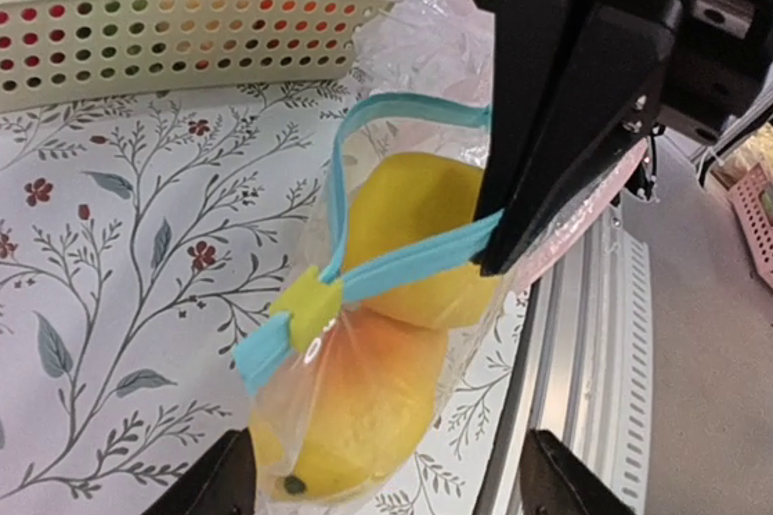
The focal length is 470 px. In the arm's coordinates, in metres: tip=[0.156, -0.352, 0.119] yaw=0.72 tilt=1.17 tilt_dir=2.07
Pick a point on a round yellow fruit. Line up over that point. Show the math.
Round yellow fruit: at (371, 442)
Where the gripper would land: (321, 474)
Offset right in the picture ≈ 0.013 m
Offset up in the picture ≈ 0.011 m
Picture right, in the arm's axes = (cos(yaw), sin(yaw)) = (cos(0.72), sin(0.72)) = (0.752, 0.659)
Picture up, in the arm's axes = (-sin(yaw), cos(yaw)) = (-0.659, 0.752)
Move = offset right × picture right + offset up × picture up = 0.013 × (0.752, 0.659) + 0.011 × (-0.659, 0.752) = (0.003, 0.017) m
Target = tip + move = (0.156, -0.352) + (0.003, 0.017) = (0.159, -0.335) m
Length of the move = √(0.003² + 0.017²) = 0.017 m
Lined up already (within 0.02 m)? 0.017 < 0.02, so yes
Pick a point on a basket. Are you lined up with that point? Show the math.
Basket: at (33, 49)
Where the gripper would land: (321, 474)
Offset right in the picture ≈ -0.169 m
Offset up in the picture ≈ 0.165 m
Picture right, in the arm's axes = (cos(yaw), sin(yaw)) = (cos(0.72), sin(0.72)) = (0.752, 0.659)
Picture up, in the arm's axes = (-sin(yaw), cos(yaw)) = (-0.659, 0.752)
Move = offset right × picture right + offset up × picture up = -0.169 × (0.752, 0.659) + 0.165 × (-0.659, 0.752) = (-0.236, 0.013) m
Target = tip + move = (0.156, -0.352) + (-0.236, 0.013) = (-0.080, -0.339) m
Length of the move = √((-0.236)² + 0.013²) = 0.236 m
Lined up (within 0.02 m)? 0.236 ≥ 0.02, so no
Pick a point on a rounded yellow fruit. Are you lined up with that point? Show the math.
Rounded yellow fruit: at (416, 197)
Where the gripper would land: (321, 474)
Offset right in the picture ≈ 0.021 m
Offset up in the picture ≈ 0.093 m
Picture right, in the arm's axes = (cos(yaw), sin(yaw)) = (cos(0.72), sin(0.72)) = (0.752, 0.659)
Picture up, in the arm's axes = (-sin(yaw), cos(yaw)) = (-0.659, 0.752)
Move = offset right × picture right + offset up × picture up = 0.021 × (0.752, 0.659) + 0.093 × (-0.659, 0.752) = (-0.045, 0.084) m
Target = tip + move = (0.156, -0.352) + (-0.045, 0.084) = (0.111, -0.268) m
Length of the move = √((-0.045)² + 0.084²) = 0.095 m
Lined up (within 0.02 m)? 0.095 ≥ 0.02, so no
